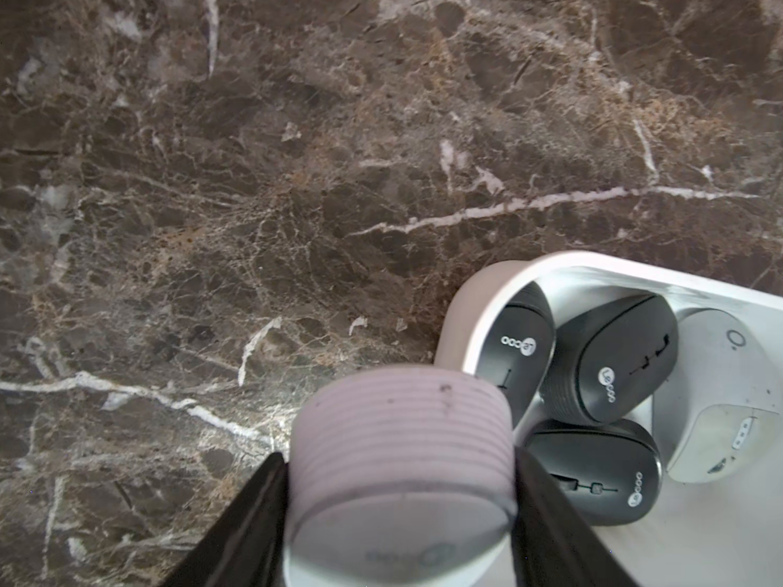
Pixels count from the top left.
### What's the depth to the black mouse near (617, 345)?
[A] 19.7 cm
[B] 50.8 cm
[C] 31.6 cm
A

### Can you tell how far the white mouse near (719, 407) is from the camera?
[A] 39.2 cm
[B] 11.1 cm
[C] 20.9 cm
C

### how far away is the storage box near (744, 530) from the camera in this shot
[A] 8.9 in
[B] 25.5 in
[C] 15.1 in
A

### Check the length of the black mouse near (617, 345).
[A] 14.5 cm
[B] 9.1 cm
B

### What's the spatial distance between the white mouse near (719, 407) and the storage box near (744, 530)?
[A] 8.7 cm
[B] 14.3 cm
A

